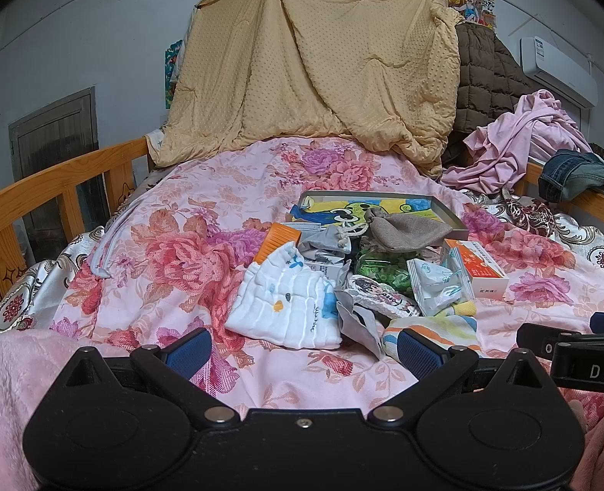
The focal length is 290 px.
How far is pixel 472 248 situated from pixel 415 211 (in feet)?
0.842

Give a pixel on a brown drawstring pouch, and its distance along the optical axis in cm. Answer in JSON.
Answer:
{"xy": [409, 228], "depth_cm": 42.0}

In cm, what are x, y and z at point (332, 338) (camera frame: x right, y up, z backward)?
(3.1, -9.3, -28.0)

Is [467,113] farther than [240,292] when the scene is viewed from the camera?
Yes

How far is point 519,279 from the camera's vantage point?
0.401 meters

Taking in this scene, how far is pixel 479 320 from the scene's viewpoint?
328mm

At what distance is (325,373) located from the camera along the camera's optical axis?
0.231m

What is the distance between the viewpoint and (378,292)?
340 mm

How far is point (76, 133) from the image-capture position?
1.235m

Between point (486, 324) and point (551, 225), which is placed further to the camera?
point (551, 225)

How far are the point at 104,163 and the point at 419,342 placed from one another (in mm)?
715

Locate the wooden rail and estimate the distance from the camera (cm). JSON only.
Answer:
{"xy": [62, 181], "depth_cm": 39.9}

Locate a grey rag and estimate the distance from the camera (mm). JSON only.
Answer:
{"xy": [354, 323], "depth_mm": 267}

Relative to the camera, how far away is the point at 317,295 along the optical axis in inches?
12.89

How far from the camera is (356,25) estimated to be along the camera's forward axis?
1026 millimetres

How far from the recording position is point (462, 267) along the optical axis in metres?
0.332

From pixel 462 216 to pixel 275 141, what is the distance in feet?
2.067

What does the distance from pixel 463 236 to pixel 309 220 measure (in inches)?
13.13

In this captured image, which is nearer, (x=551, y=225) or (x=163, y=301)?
(x=163, y=301)

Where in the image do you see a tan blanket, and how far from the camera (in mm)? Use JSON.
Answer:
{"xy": [308, 73], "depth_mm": 1022}

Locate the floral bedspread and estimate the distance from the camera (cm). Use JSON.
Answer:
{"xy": [176, 234], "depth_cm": 41.3}

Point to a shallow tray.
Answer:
(452, 221)

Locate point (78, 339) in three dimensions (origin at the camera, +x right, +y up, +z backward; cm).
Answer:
(-23.6, -9.4, -22.3)
